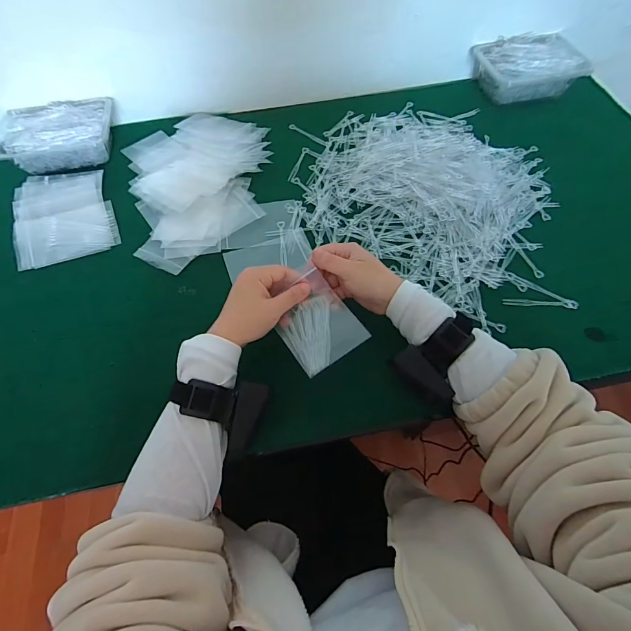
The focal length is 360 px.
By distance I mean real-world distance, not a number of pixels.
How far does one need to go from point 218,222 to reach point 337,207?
17.9cm

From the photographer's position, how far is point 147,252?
1.708ft

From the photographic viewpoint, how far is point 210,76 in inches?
33.35

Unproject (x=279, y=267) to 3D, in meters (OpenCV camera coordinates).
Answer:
(-0.041, -0.054, 0.412)

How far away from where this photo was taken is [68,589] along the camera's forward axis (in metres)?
0.283

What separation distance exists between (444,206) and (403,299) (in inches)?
8.29

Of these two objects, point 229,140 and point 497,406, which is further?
point 229,140

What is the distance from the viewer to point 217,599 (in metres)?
0.289

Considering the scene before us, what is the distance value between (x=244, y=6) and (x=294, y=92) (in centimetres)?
18.3

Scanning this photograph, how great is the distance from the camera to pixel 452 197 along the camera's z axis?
0.531m

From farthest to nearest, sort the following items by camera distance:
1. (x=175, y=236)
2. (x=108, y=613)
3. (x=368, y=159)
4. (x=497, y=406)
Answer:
(x=368, y=159), (x=175, y=236), (x=497, y=406), (x=108, y=613)

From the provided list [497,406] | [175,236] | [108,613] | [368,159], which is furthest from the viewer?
[368,159]

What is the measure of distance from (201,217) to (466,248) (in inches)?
15.09

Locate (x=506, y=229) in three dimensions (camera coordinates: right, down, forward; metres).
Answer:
(0.275, -0.124, 0.524)

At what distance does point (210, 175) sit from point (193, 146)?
10.1 centimetres

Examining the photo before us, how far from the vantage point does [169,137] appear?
63.5 centimetres

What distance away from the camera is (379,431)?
0.419 meters

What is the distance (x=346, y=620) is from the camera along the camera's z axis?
11.72 inches

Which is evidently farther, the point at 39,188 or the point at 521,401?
the point at 39,188

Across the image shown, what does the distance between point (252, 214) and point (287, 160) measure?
5.23 inches

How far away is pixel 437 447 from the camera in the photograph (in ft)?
1.305

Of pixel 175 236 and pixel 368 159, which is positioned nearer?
pixel 175 236

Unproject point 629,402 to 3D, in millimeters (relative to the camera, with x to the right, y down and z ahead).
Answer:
(1038, 288, 1206)
